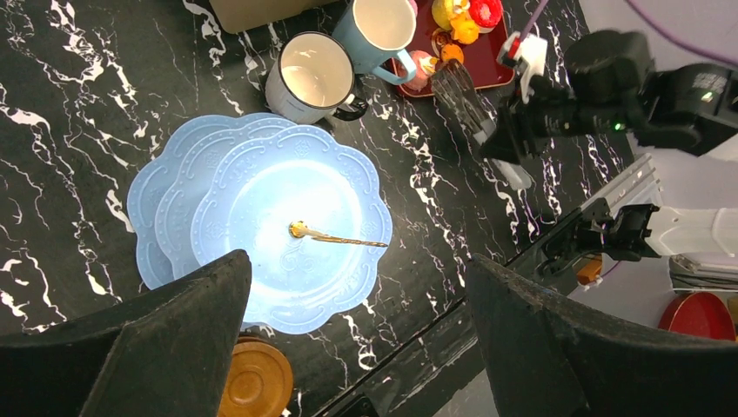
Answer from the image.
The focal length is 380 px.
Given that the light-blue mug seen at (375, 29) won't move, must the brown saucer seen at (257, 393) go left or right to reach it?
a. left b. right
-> b
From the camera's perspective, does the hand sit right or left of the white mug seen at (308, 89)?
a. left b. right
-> b
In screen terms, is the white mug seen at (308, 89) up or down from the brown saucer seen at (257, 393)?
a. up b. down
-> a
